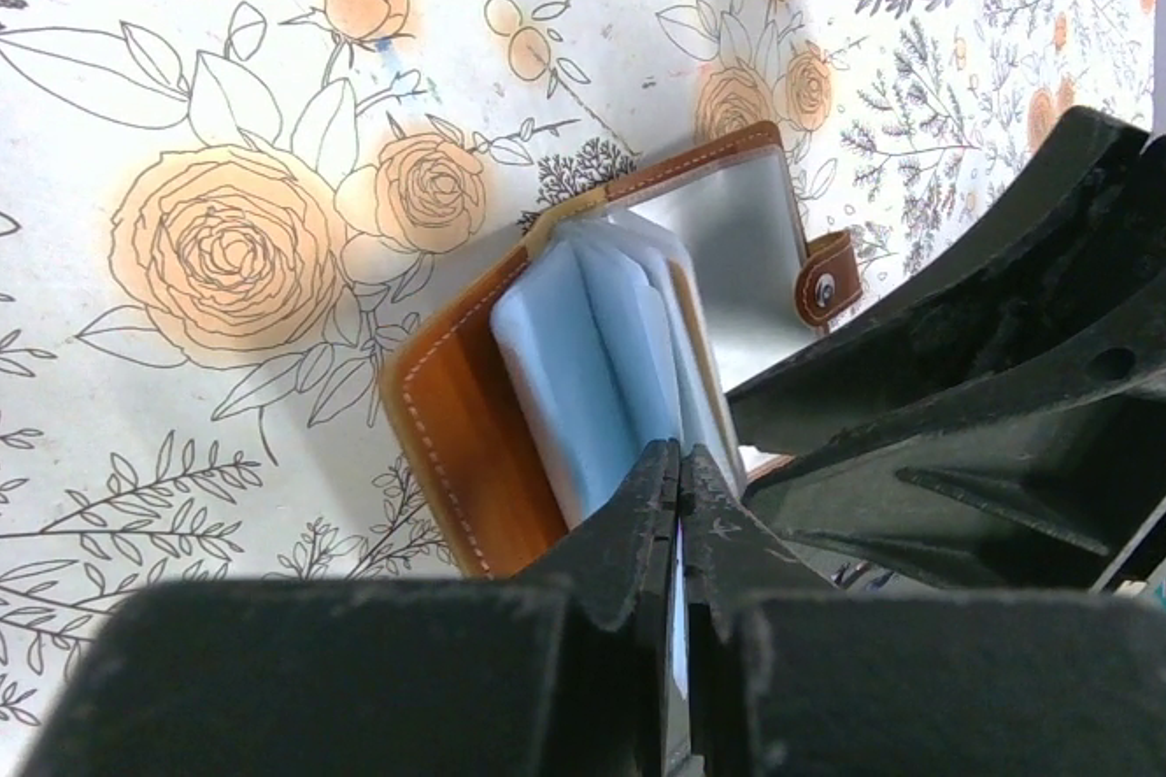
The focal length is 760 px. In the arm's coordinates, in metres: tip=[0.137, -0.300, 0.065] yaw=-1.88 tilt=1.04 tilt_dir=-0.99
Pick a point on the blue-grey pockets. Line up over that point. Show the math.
Blue-grey pockets: at (598, 356)
Going straight down, the gripper lands at: (514, 419)
Gap right in the image ≈ -0.007 m (measured parallel to the ground, though from here the point appears right of the landing spot)
Gap up in the image ≈ 0.020 m
Image right, in the arm's axes = (cos(yaw), sin(yaw)) = (cos(-1.88), sin(-1.88)) = (-0.304, -0.953)
Image up, in the arm's axes = (-sin(yaw), cos(yaw)) = (0.953, -0.304)
Move = gap right · image right + gap up · image up = -0.007 · (-0.304, -0.953) + 0.020 · (0.953, -0.304) = (0.021, 0.001) m
Target = tip + move = (0.137, -0.300) + (0.021, 0.001) = (0.158, -0.299) m
Length of the move = √(0.021² + 0.001²) = 0.021 m
Already lined up (within 0.02 m)? 0.021 ≥ 0.02, so no
